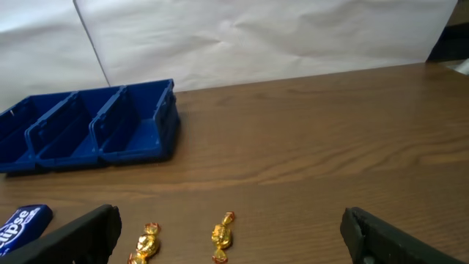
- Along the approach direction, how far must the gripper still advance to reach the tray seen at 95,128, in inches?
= 9.3
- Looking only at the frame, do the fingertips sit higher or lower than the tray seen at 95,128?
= lower
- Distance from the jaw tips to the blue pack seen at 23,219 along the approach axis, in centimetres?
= 12.5
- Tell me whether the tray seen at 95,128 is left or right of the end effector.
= left
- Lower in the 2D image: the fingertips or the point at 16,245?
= the point at 16,245
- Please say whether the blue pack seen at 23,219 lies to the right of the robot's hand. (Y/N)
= N
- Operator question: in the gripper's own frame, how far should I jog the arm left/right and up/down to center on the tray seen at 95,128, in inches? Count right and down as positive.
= -8.2, 3.4
